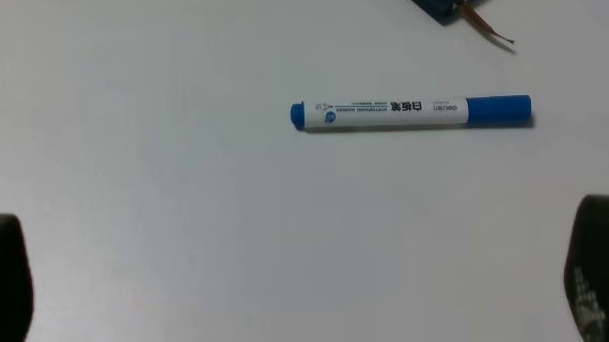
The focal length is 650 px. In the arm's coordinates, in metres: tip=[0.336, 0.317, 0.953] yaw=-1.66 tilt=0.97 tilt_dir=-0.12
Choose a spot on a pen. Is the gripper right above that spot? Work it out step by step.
Pen: pixel (494, 109)
Spot straight below the gripper: below the picture
Error right in the picture ≈ 0.137 m
Error up in the picture ≈ 0.157 m
Picture right, in the arm's axes = (cos(yaw), sin(yaw)) = (cos(-1.66), sin(-1.66)) = (-0.089, -0.996)
Picture up, in the arm's axes = (-sin(yaw), cos(yaw)) = (0.996, -0.089)
Move = error right * picture right + error up * picture up = 0.137 * (-0.089, -0.996) + 0.157 * (0.996, -0.089) = (0.144, -0.150) m
New position = tip + move = (0.336, 0.317) + (0.144, -0.150) = (0.480, 0.167) m
Length of the move = sqrt(0.144^2 + (-0.150)^2) = 0.208 m
Lined up (within 0.02 m)? 0.208 >= 0.02, so no
